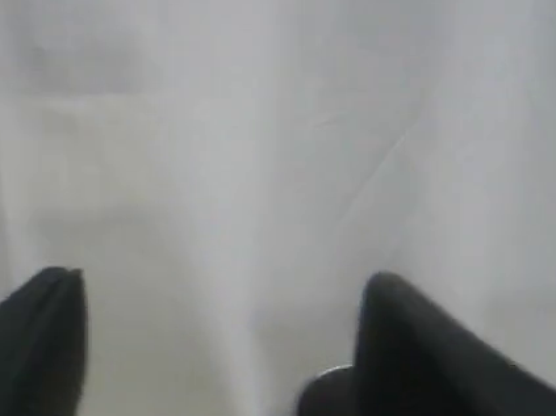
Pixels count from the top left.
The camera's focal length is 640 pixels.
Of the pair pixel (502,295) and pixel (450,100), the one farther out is pixel (502,295).
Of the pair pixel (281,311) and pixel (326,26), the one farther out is pixel (281,311).
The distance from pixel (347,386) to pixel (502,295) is 0.17 metres.
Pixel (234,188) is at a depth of 0.42 metres.
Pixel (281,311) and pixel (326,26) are 0.20 metres apart.
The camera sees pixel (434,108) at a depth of 0.42 metres.
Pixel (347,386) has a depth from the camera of 0.39 metres.
